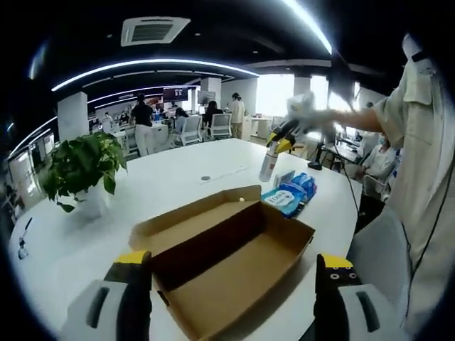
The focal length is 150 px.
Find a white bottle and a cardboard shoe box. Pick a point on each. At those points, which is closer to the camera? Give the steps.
White bottle: at (271, 158), depth ≈ 39.3 cm
Cardboard shoe box: at (222, 249), depth ≈ 31.2 cm
Depths: 31.2 < 39.3
Closer to the camera: cardboard shoe box
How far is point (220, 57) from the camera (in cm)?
327.1
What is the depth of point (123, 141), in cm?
234.0
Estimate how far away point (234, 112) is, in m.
3.299
